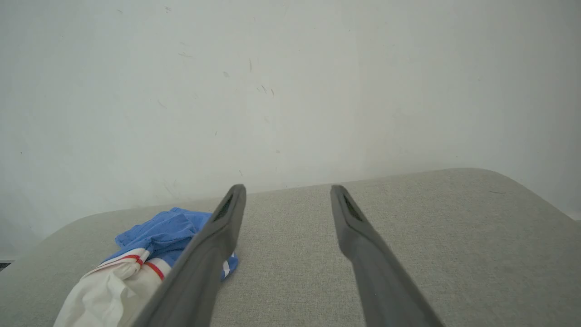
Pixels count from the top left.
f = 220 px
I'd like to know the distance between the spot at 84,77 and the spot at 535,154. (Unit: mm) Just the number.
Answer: 1146
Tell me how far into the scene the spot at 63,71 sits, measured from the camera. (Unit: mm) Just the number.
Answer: 567
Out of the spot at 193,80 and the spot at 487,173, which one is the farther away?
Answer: spot at 193,80
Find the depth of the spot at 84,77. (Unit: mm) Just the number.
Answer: 568
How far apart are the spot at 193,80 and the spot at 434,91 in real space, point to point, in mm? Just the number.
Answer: 550
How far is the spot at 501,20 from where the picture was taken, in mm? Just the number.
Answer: 400
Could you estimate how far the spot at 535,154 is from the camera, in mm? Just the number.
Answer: 500
